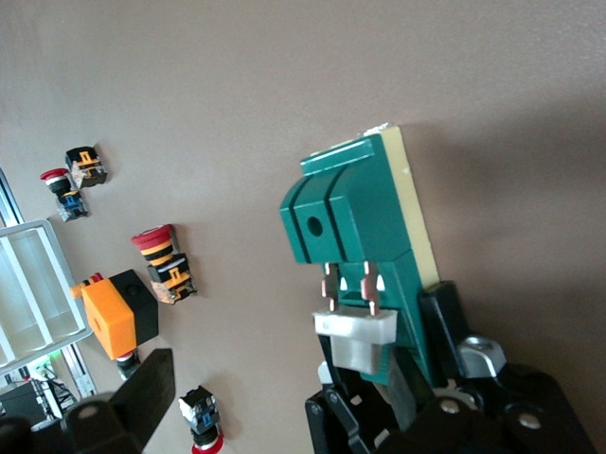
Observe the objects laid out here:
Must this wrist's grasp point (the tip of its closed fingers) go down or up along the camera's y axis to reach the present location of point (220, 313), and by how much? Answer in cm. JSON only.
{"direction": "down", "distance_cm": 2.3}

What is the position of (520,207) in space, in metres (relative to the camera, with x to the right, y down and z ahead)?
(0.082, -0.008, 0.140)

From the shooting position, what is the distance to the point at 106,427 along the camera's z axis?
0.100 metres

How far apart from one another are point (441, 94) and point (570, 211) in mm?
65

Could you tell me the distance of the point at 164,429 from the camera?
2.191 ft

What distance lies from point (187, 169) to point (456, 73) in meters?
0.232

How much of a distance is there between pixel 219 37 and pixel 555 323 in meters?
0.236

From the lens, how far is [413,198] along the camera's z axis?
0.165m

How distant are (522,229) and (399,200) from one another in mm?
49

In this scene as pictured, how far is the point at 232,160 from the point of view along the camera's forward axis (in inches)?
10.24

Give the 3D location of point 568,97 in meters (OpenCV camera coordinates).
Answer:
(0.086, -0.043, 0.119)

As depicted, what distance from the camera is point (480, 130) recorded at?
14.1cm

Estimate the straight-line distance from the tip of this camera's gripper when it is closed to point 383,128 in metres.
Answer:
0.114

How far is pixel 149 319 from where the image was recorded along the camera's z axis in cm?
47.7

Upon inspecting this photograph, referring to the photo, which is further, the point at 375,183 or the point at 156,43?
the point at 156,43

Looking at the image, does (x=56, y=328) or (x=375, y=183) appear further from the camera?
(x=56, y=328)

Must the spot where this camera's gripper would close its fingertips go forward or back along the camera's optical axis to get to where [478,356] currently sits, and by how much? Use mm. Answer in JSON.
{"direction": "back", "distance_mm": 20}

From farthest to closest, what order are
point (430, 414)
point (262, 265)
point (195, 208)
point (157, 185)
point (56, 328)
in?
1. point (56, 328)
2. point (157, 185)
3. point (195, 208)
4. point (262, 265)
5. point (430, 414)

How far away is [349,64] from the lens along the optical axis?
6.75 inches

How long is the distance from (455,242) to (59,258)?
89.9cm

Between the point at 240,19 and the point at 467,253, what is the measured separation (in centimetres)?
17.9

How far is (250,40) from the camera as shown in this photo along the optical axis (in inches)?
8.32

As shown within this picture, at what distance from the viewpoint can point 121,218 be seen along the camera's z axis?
462 mm

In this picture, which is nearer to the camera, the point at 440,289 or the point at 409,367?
the point at 409,367

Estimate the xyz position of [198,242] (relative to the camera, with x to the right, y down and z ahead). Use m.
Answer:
(-0.099, 0.013, 0.337)

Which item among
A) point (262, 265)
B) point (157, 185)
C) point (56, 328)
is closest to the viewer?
point (262, 265)

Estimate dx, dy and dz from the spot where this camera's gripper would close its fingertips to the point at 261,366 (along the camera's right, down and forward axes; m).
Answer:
(-0.029, 0.066, 0.167)
